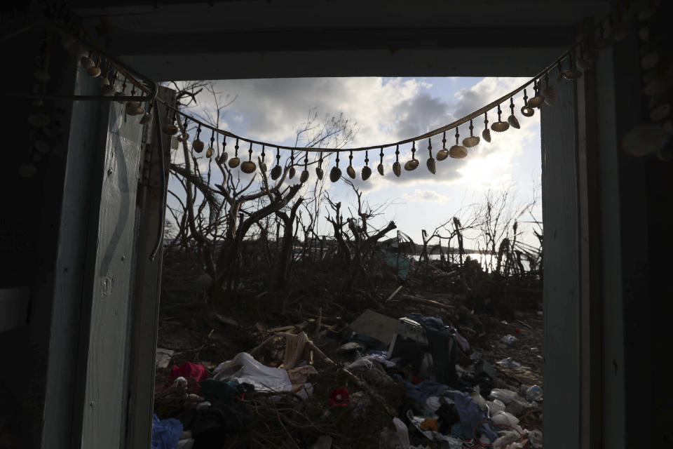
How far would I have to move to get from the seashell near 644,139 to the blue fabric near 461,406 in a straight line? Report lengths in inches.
79.8 inches
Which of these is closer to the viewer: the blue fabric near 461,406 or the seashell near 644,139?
The seashell
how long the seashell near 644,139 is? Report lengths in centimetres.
8.6 centimetres
